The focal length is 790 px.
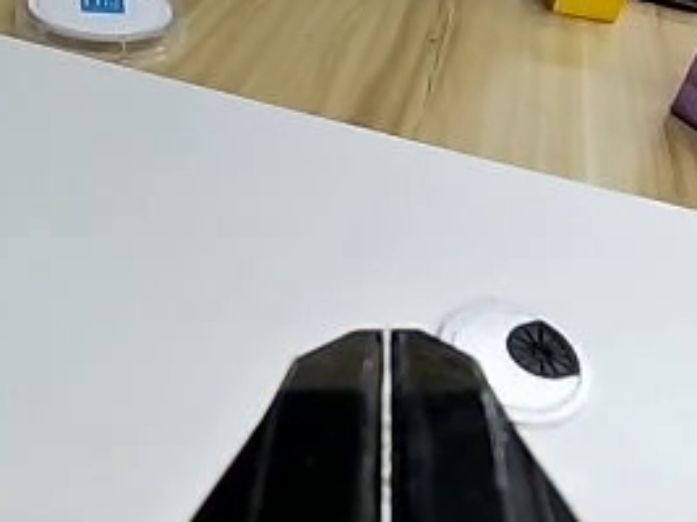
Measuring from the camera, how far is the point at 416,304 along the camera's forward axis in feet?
0.972

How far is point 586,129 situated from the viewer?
1.380 ft

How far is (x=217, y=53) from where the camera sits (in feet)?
1.349

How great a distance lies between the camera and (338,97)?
1.316 feet

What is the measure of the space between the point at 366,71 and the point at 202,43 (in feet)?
0.287

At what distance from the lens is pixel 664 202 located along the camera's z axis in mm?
389

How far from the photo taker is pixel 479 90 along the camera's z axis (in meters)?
0.430

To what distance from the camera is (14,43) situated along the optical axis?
36.9 centimetres

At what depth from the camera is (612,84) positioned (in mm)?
462

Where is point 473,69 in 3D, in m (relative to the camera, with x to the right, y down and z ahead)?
(0.071, -0.108, 0.446)

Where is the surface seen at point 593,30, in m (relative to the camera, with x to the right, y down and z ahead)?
(0.159, -0.150, 0.512)

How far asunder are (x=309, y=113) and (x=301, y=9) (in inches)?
4.18

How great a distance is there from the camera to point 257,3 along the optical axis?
1.494 ft

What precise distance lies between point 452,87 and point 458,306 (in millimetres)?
171

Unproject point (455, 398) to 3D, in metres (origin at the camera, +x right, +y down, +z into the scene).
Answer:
(0.010, 0.013, 0.076)
